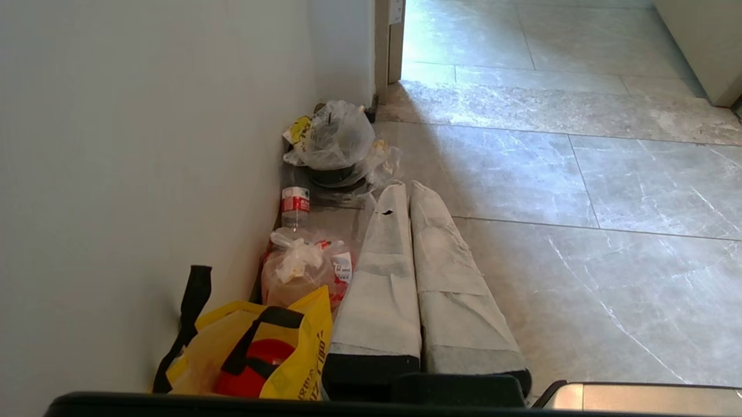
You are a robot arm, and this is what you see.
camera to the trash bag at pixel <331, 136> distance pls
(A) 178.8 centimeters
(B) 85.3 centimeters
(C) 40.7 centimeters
B
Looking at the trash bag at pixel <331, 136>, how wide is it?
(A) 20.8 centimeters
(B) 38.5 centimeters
A
